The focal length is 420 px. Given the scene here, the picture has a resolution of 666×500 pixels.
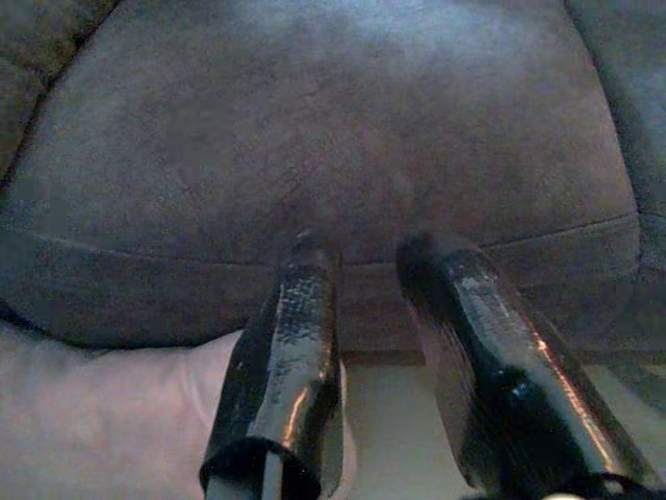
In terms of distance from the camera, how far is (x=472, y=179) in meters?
0.318

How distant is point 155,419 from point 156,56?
30.5 cm

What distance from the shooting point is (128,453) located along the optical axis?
0.348 meters

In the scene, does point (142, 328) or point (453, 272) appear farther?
point (142, 328)

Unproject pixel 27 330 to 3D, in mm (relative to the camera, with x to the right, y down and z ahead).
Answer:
(-287, 78, 395)

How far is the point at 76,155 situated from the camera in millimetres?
309

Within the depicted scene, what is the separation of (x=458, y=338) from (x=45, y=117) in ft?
1.213

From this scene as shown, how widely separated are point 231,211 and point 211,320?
11.3 cm

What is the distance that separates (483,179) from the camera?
31.8cm

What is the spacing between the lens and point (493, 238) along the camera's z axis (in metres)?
0.322

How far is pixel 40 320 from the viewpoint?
37.1 cm

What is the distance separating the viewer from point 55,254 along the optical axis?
1.035 ft

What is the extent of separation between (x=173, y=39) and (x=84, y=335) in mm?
278

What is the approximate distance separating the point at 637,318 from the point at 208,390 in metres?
0.378

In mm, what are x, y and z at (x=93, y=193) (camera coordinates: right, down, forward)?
(-173, -40, 303)

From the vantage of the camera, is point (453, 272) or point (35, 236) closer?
point (453, 272)

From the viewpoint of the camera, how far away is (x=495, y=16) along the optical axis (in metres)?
0.401

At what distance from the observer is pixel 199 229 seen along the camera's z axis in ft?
1.014

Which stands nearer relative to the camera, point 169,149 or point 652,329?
point 169,149

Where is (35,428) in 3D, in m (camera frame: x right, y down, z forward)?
(-0.248, 0.151, 0.351)

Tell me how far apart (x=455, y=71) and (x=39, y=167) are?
1.092 feet

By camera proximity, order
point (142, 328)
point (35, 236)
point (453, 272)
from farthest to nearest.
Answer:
1. point (142, 328)
2. point (35, 236)
3. point (453, 272)

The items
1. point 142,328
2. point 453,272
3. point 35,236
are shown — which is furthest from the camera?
point 142,328
